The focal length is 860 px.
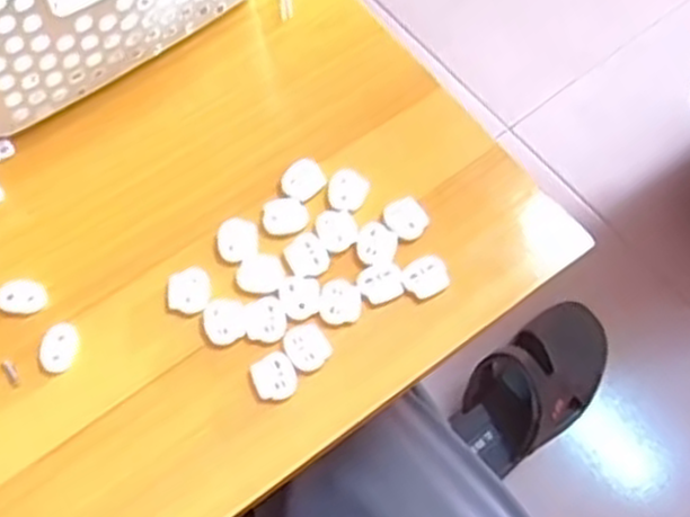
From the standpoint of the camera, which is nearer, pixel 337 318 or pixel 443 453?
pixel 337 318

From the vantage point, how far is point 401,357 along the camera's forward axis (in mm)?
416

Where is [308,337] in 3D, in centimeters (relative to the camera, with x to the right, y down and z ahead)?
(-1.8, 3.8, 41.3)

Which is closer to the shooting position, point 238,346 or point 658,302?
point 238,346

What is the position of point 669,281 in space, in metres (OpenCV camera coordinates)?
(0.373, 0.026, 0.997)

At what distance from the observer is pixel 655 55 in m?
0.969

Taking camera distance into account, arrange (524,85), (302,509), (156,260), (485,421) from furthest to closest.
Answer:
(524,85)
(485,421)
(302,509)
(156,260)

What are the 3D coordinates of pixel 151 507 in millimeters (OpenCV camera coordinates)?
(-88, 114, 386)

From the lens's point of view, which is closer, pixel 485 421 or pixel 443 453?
pixel 443 453

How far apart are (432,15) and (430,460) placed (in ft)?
2.653

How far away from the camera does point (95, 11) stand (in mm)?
411

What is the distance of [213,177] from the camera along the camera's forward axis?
45.2cm

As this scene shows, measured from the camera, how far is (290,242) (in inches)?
17.01

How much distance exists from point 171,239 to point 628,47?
0.736 m

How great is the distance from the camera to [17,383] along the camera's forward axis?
40.0 cm

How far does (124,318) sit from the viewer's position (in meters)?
0.415

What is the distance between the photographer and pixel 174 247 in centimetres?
42.9

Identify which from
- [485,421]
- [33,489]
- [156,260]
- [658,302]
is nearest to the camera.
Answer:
[33,489]

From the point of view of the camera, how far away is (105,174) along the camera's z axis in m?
0.447

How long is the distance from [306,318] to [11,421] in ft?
0.481

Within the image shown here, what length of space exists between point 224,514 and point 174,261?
0.412ft

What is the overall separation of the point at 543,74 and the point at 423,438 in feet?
2.334

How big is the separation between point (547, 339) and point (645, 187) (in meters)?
0.231
